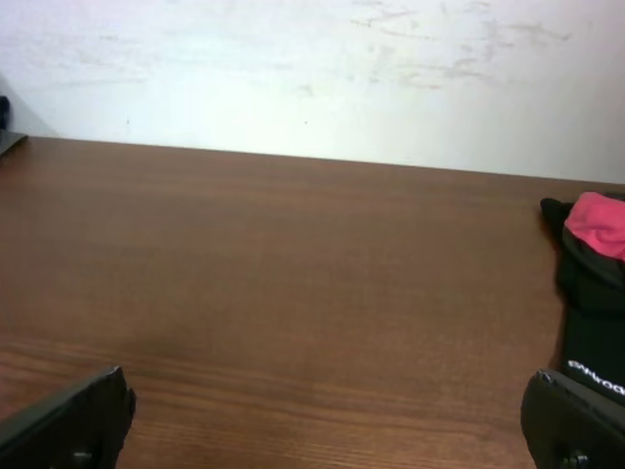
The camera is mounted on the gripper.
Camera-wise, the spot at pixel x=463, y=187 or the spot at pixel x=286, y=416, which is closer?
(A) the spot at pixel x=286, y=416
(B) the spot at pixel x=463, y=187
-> A
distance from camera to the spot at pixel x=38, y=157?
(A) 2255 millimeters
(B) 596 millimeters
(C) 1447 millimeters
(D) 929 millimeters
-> B
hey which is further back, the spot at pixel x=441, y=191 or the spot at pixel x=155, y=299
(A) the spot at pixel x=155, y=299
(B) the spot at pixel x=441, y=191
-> B
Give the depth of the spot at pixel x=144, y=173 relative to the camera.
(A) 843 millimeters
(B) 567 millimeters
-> B
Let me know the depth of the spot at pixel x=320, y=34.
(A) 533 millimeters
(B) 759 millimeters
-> A
